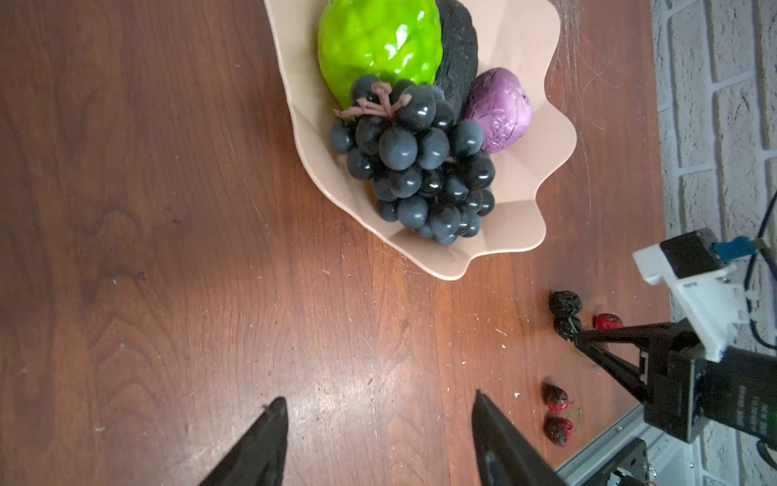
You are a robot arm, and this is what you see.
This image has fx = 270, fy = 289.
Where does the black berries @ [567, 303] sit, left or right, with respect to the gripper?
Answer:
right
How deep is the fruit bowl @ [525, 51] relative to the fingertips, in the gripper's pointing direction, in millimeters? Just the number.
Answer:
244
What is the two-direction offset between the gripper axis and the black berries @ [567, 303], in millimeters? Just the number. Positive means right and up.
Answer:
220, -108
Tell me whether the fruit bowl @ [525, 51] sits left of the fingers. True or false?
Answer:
false
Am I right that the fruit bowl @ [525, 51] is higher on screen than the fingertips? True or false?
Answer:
true
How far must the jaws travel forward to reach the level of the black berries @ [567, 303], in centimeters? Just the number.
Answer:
19.7
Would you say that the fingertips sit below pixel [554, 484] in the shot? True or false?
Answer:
false
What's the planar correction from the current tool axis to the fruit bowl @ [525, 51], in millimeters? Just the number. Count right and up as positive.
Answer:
137, 129
